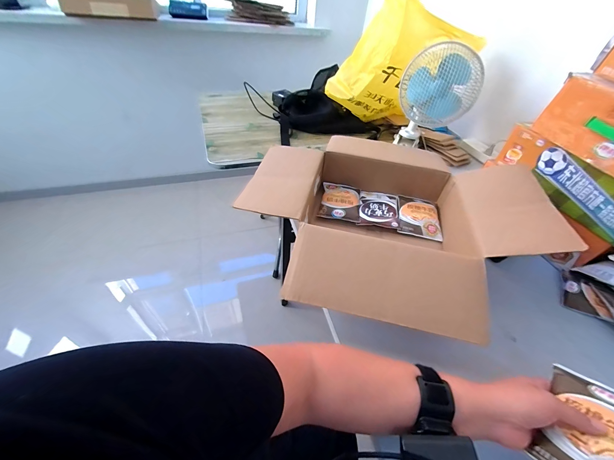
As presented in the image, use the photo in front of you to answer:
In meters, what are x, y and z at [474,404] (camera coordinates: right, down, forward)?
(0.184, 0.192, 0.284)

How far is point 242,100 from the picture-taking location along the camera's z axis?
3.330 feet

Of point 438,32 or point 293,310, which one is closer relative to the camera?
point 438,32

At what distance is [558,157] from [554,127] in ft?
0.262

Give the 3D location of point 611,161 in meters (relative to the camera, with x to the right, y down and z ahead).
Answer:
(0.514, -0.115, 0.435)

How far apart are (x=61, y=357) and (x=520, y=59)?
49.77 inches

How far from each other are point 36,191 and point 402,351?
7.483 ft

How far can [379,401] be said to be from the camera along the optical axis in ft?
0.953

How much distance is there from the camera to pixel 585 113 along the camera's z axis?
0.458 m

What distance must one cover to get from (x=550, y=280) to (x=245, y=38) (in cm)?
171.7

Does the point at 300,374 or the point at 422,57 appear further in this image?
the point at 422,57

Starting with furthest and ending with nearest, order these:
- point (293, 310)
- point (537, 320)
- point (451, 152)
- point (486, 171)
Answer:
point (293, 310) → point (451, 152) → point (486, 171) → point (537, 320)

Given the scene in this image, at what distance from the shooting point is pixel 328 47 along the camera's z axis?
5.216 feet

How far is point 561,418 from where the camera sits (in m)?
0.279

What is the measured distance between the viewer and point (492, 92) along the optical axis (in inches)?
36.23

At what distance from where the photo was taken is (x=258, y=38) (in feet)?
4.849

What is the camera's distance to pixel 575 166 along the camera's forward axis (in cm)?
51.6

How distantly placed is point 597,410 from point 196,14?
1735 millimetres

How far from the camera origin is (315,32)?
1.344m

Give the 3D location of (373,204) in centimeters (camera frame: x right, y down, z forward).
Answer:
(16.1, -6.3, 63.0)

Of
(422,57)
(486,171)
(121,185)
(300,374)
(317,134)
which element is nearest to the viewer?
(300,374)

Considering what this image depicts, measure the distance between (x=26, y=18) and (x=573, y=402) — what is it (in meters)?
1.718

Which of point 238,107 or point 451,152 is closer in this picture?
point 451,152
